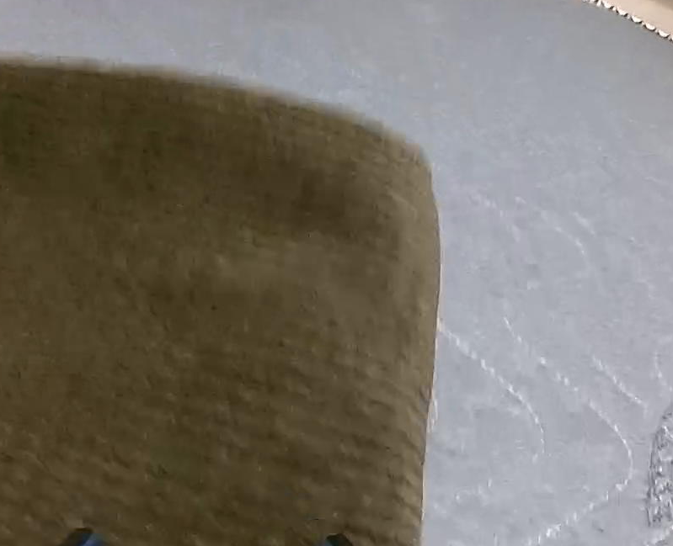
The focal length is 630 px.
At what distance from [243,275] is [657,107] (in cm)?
71.6

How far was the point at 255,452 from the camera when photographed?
6.58 inches

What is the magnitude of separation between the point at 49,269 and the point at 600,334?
0.282 m

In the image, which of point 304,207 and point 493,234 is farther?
point 493,234

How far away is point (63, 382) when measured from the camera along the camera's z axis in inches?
6.61

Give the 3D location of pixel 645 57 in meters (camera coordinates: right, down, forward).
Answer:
(0.515, -0.371, 0.910)

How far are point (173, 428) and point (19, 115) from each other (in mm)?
126

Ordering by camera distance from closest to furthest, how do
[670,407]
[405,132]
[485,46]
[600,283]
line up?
1. [670,407]
2. [600,283]
3. [405,132]
4. [485,46]

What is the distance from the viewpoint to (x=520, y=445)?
0.260 m

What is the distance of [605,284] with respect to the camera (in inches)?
14.61

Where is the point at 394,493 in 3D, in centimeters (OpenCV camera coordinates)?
(1.8, 6.3, 17.4)

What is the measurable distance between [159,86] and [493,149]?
12.23 inches

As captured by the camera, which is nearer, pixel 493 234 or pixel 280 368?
pixel 280 368

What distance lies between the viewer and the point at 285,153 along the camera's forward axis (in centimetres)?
21.0

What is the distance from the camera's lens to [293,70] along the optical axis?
1.598 ft

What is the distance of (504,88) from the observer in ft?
1.877

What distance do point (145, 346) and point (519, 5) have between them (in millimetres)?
898

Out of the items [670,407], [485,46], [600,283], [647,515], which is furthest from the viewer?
[485,46]

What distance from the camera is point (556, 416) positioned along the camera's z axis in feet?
0.914

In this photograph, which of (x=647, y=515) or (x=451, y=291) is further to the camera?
(x=451, y=291)

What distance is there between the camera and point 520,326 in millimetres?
319

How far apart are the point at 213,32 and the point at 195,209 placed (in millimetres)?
381

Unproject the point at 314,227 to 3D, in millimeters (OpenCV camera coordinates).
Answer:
(-7, -15, 204)
